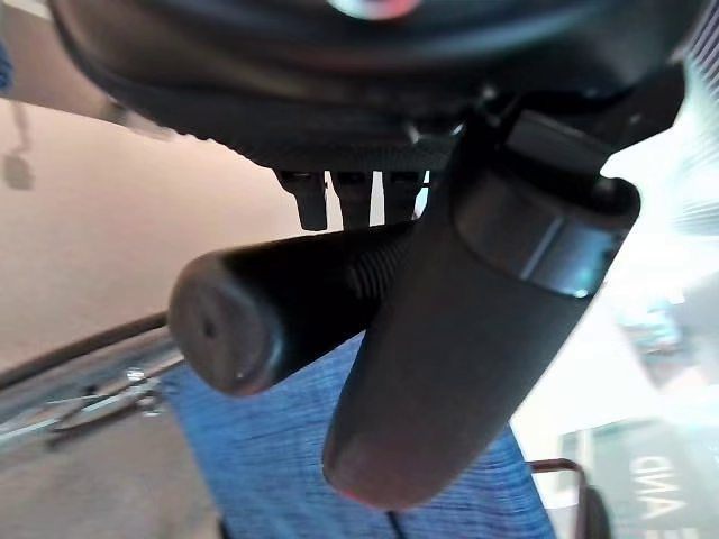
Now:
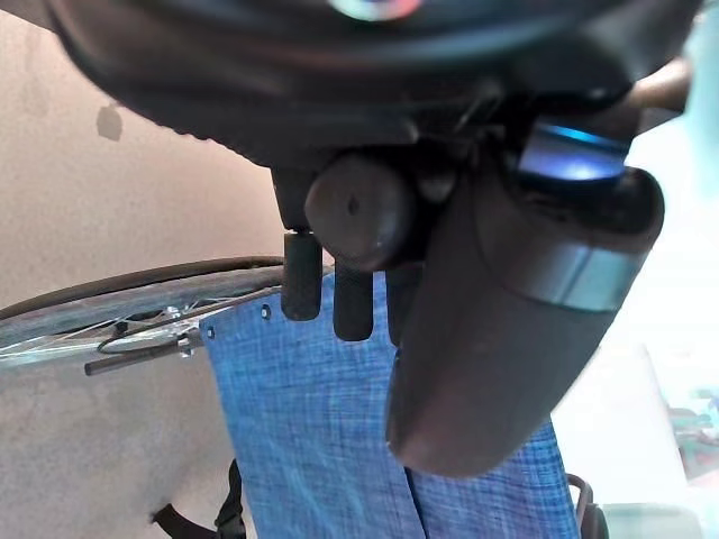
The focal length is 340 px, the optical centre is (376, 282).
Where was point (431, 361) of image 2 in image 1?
on the gripper
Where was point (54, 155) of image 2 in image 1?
out of view
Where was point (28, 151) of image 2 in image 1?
out of view
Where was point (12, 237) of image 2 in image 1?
out of view
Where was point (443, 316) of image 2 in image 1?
on the gripper
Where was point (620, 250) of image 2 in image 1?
on the gripper
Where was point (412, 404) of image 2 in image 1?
on the gripper
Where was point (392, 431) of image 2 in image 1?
on the gripper
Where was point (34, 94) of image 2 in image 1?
out of view
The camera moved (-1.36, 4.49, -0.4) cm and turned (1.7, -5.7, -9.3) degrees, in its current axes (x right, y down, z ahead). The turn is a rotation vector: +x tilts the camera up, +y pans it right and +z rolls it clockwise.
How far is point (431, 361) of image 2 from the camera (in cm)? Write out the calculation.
Same point in image 1: it moves with the camera, so can't triangulate
Depth ≈ 6.2 cm
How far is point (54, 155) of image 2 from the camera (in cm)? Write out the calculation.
Same point in image 1: out of view, so can't triangulate
Depth ≈ 50.1 cm
